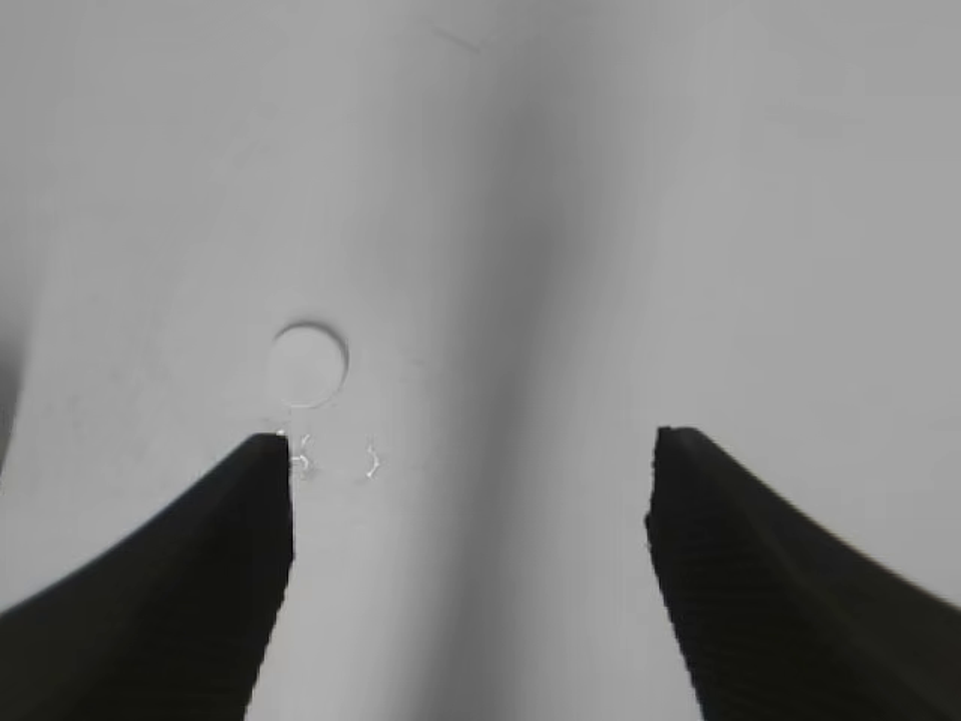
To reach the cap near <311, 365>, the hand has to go left.
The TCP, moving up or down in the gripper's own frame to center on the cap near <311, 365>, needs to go 3.5 inches down.
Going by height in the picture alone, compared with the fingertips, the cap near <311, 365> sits higher.
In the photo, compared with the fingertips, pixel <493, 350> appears higher.
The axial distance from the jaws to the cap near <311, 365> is 8.7 inches.
